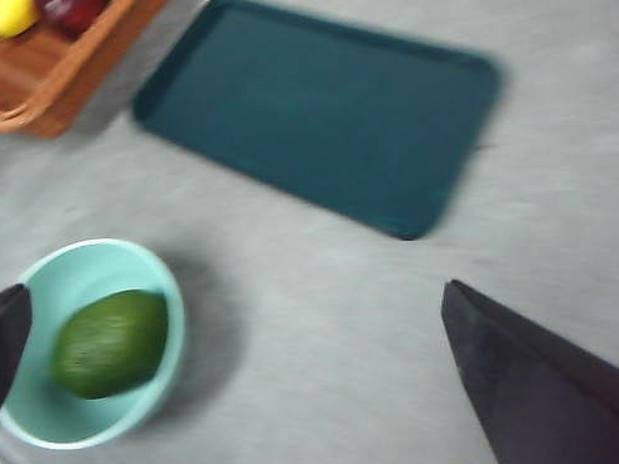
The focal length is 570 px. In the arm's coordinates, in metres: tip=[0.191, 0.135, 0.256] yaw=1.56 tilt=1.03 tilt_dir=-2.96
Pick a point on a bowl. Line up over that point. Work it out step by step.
Bowl: pixel (63, 279)
Spot straight below the gripper: below the image
Offset right in the image ≈ -0.176 m
Offset up in the image ≈ 0.108 m
Image right, in the arm's axes = (cos(yaw), sin(yaw)) = (cos(1.56), sin(1.56)) = (0.011, 1.000)
Image up, in the arm's axes = (-sin(yaw), cos(yaw)) = (-1.000, 0.011)
Move = offset right × image right + offset up × image up = -0.176 × (0.011, 1.000) + 0.108 × (-1.000, 0.011) = (-0.110, -0.175) m
Target = tip + move = (0.191, 0.135) + (-0.110, -0.175) = (0.081, -0.040) m
Distance to move = √((-0.110)² + (-0.175)²) = 0.207 m
Lined up before moving (within 0.02 m)? 0.207 ≥ 0.02, so no
